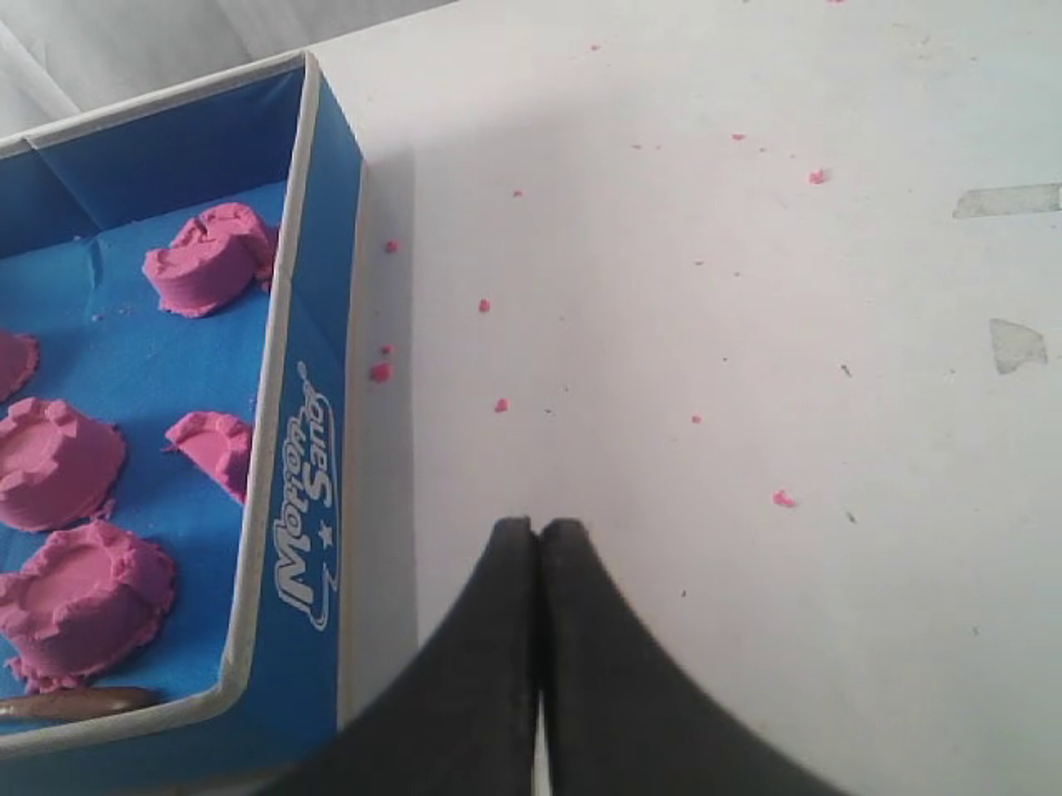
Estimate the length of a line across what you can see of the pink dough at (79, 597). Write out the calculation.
Physical span ≈ 6.1 cm
Opposite edges: (44, 546), (122, 659)
Span in the image = √((122 - 44)² + (659 - 546)²) = 137 px
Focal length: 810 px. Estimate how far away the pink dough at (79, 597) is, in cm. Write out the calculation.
Depth = focal length × physical span / span in the image = 810 × 6.1 / 137 = 36.1 cm
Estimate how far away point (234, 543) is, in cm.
40.4
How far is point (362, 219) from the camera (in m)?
0.53
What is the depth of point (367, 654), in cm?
35.1
